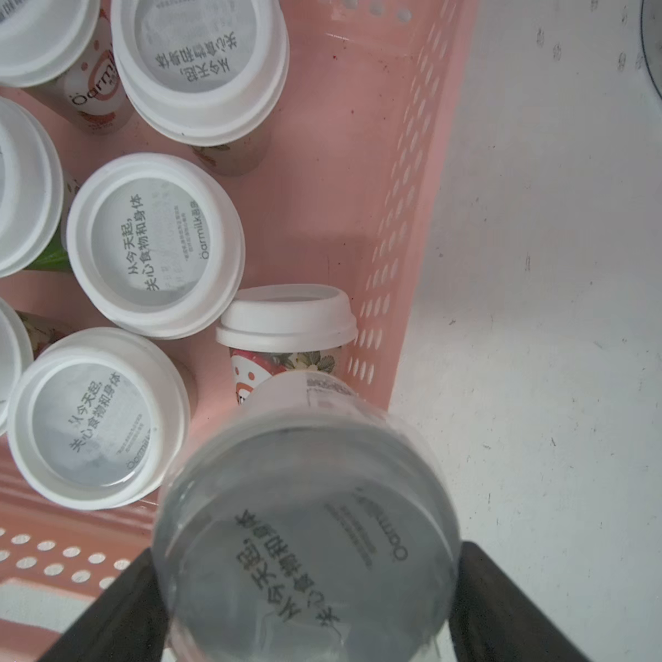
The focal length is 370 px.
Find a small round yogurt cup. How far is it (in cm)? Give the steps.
Position in the image: (288, 327)
Opposite edges: (229, 349), (355, 317)
Apparent size = √((355 - 229)² + (349 - 317)²) = 130 px
True size ≈ 6.3 cm
Distance from the camera = focal length · true size / apparent size = 370 · 6.3 / 130 = 17.9 cm
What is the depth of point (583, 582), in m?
0.239
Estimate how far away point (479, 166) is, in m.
0.229
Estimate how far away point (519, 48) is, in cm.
22.7
